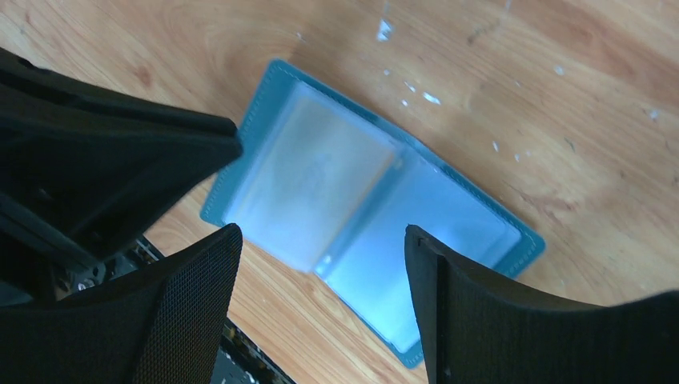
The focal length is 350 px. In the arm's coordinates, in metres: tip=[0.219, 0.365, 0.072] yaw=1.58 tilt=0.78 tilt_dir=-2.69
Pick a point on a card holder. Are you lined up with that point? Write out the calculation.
Card holder: at (335, 179)
Going straight down, the gripper lands at: (353, 214)
Offset right in the picture ~ -0.008 m
Offset up in the picture ~ 0.019 m
Picture right, in the arm's axes = (cos(yaw), sin(yaw)) = (cos(1.58), sin(1.58)) = (-0.009, 1.000)
Picture up, in the arm's axes = (-sin(yaw), cos(yaw)) = (-1.000, -0.009)
Move = offset right * picture right + offset up * picture up = -0.008 * (-0.009, 1.000) + 0.019 * (-1.000, -0.009) = (-0.019, -0.008) m
Target = tip + move = (0.219, 0.365) + (-0.019, -0.008) = (0.200, 0.357) m
Distance to move = sqrt((-0.019)**2 + (-0.008)**2) = 0.021 m
Lined up (within 0.02 m)? 0.021 >= 0.02, so no
